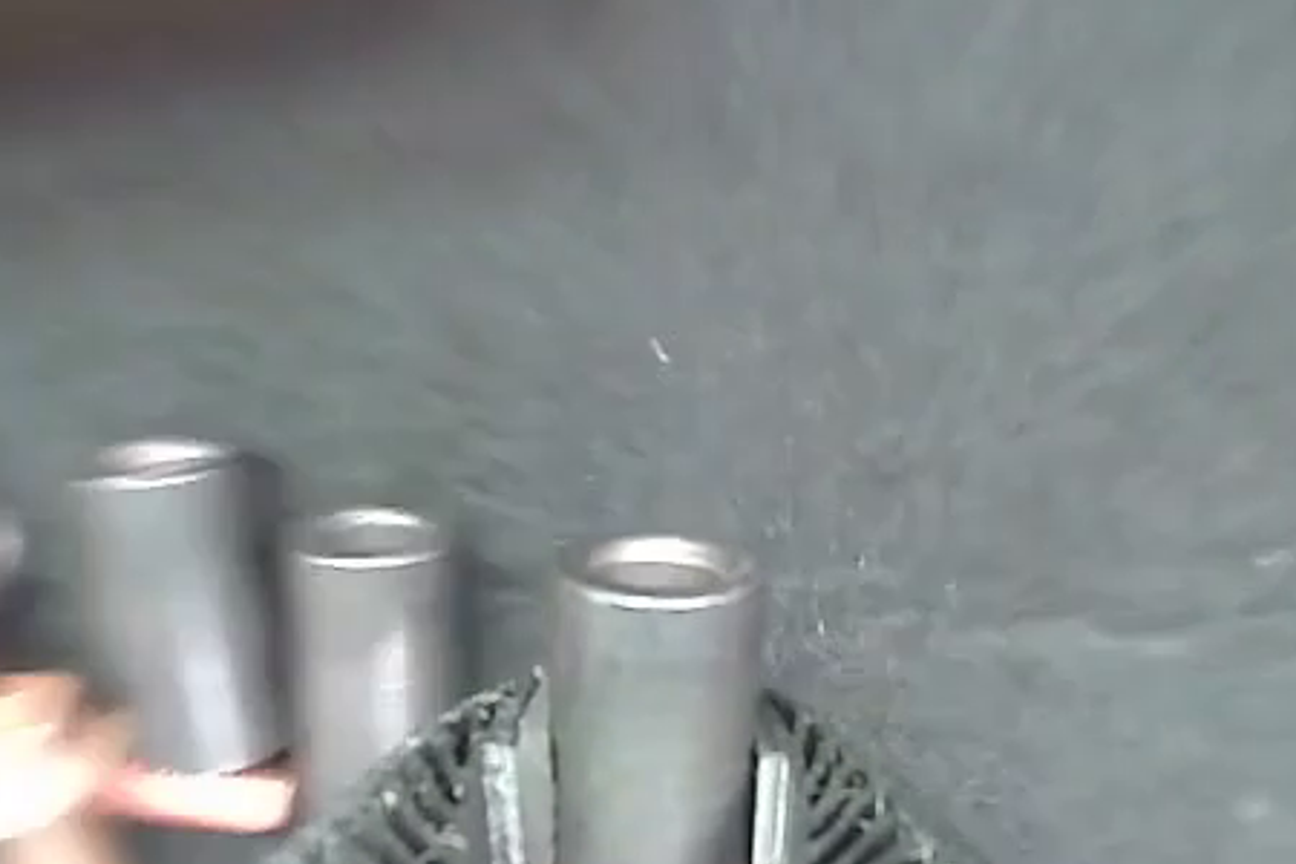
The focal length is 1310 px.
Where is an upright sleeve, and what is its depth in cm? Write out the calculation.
Location: (658, 658)
Opposite edges: (554, 753), (750, 753)
Apparent size = 750 - 554 = 196 px
Real size ≈ 1.8 cm
Distance = focal length * real size / apparent size = 1310 * 1.8 / 196 = 12.0 cm
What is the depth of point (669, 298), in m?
0.147
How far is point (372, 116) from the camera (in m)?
0.141
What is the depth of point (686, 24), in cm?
13.7
